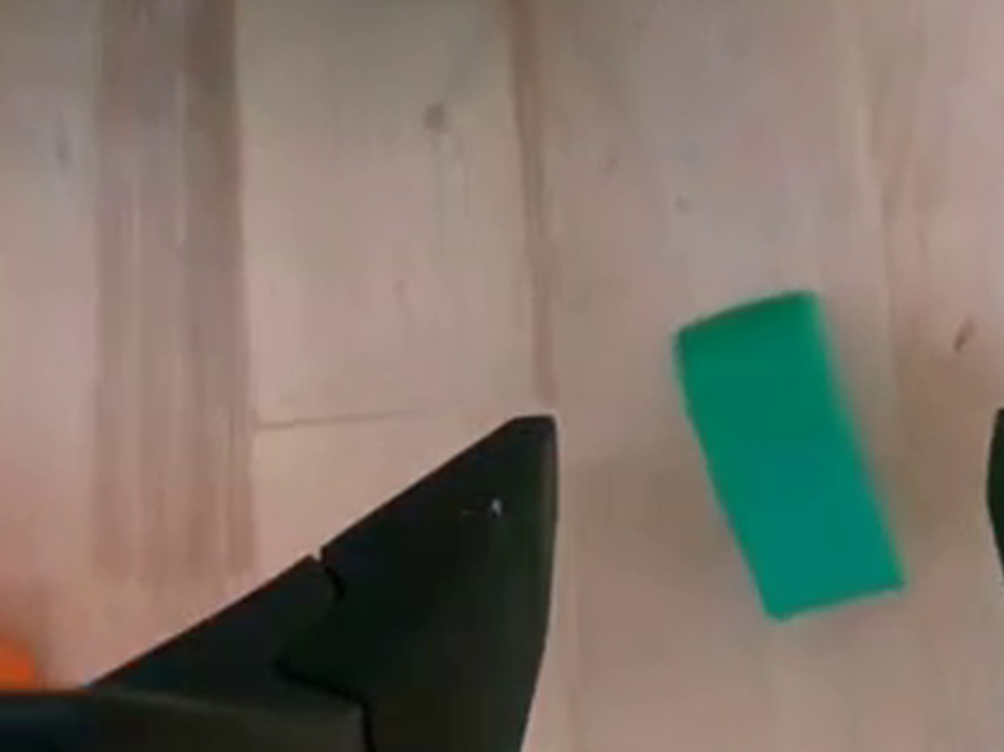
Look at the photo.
0.037 metres: is the small green block wider than that? True or false?
=> false
How long is the small green block at its longest point? Roughly is fine.
=> 0.04 metres
